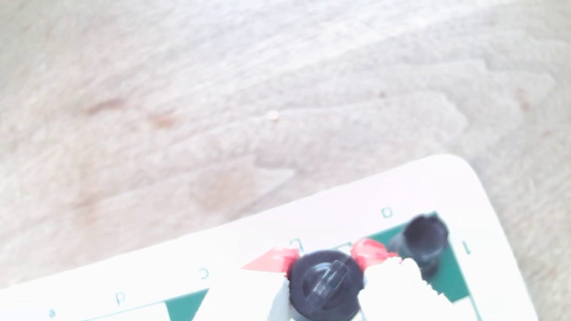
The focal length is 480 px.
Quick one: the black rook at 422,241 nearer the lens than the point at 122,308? yes
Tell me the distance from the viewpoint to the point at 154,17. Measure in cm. 24.5 centimetres
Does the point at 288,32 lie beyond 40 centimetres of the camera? no
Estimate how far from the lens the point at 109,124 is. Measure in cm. 21.6 centimetres
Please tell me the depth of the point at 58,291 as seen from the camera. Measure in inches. 7.1 inches
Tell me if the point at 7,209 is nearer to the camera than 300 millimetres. yes
